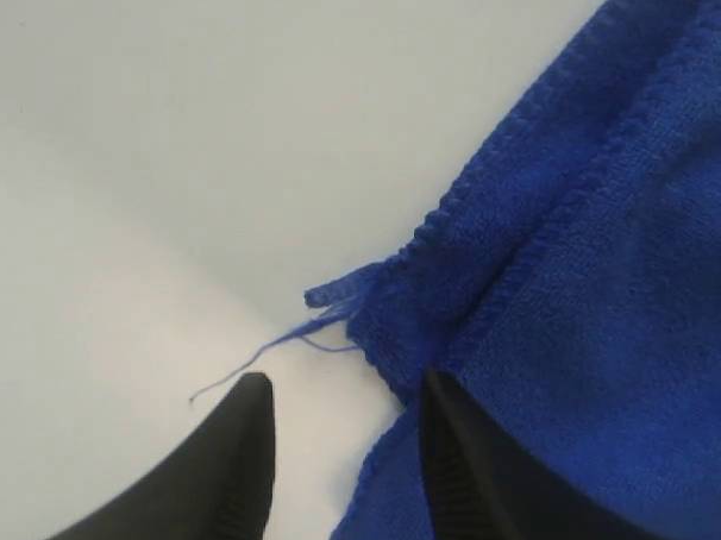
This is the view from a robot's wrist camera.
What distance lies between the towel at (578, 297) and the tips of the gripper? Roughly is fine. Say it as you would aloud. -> sixty-four millimetres
